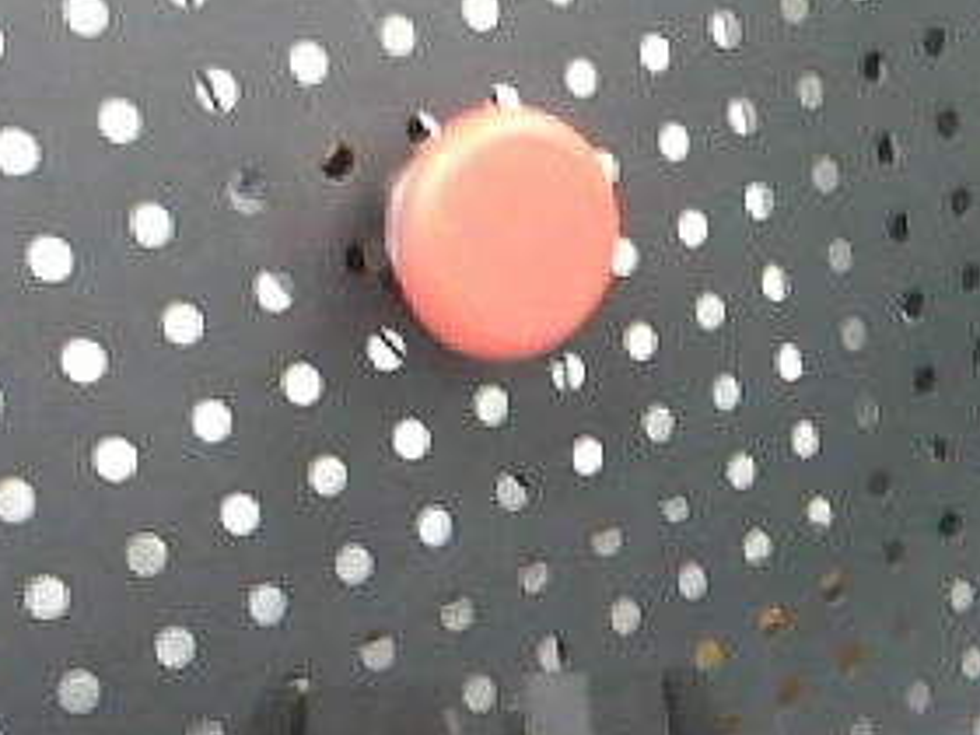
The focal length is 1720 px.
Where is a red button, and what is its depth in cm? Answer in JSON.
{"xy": [505, 204], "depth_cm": 26.2}
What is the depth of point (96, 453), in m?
0.261
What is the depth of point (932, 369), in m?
0.343
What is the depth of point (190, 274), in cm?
26.5
